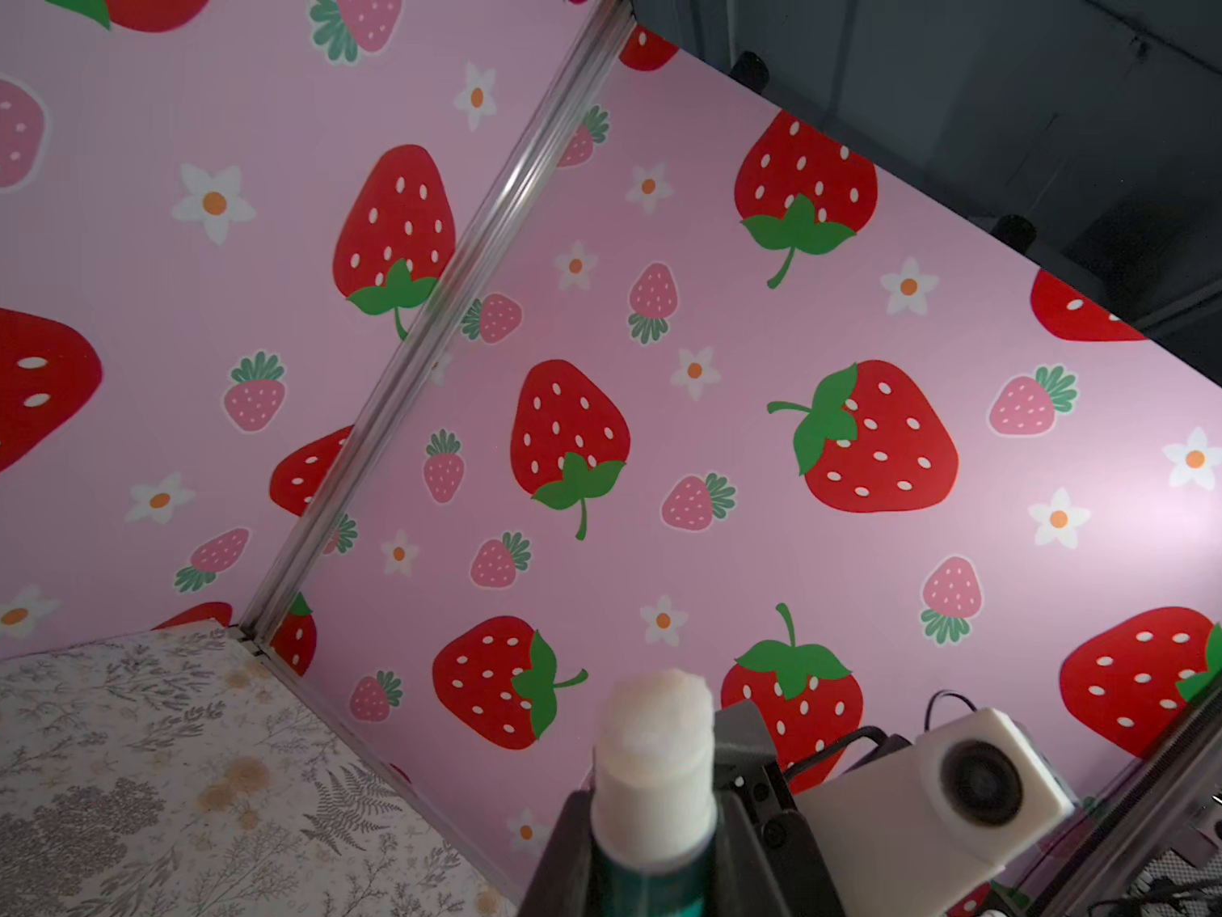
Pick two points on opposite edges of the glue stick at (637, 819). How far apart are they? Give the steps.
Real size ~ 1.7 cm
Opposite edges: (591, 819), (716, 819)
Apparent size = 716 - 591 = 125 px
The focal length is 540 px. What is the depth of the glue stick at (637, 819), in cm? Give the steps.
Depth = focal length * real size / apparent size = 540 * 1.7 / 125 = 7.3 cm
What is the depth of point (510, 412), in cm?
71.5
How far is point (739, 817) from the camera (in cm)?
8.4
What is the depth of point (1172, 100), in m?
2.08
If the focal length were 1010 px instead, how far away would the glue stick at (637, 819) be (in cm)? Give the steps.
Depth = focal length * real size / apparent size = 1010 * 1.7 / 125 = 13.7 cm
